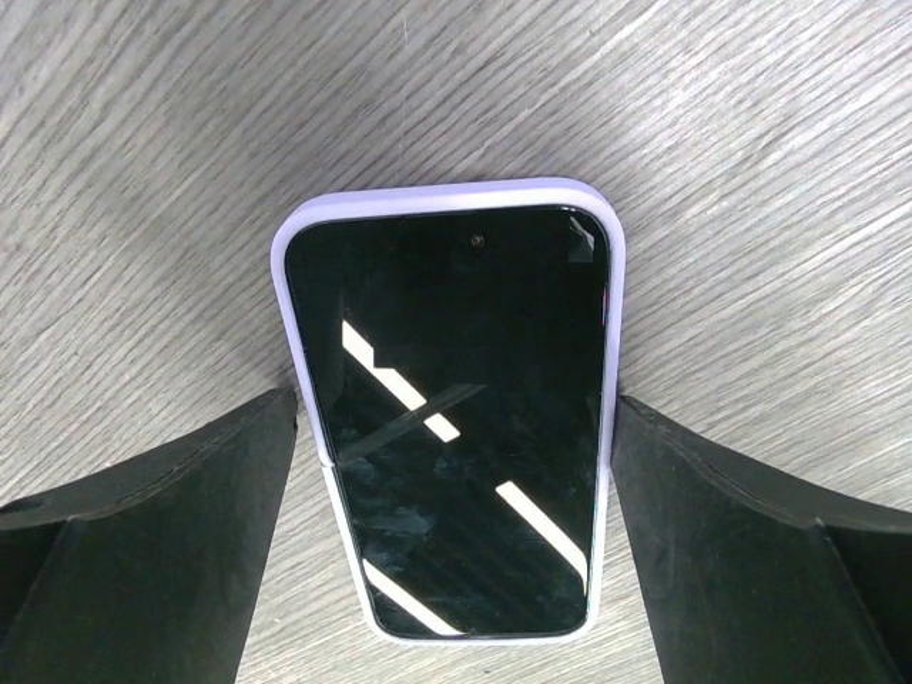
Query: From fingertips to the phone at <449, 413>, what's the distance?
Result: about 0.009 m
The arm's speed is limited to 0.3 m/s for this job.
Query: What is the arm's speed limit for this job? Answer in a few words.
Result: 0.3 m/s
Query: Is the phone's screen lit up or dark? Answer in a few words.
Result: Dark, not lit up
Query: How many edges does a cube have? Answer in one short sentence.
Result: A cube has twelve edges.
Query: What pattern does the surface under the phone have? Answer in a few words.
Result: Streaky wood-grain lines
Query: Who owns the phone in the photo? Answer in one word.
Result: Unknown
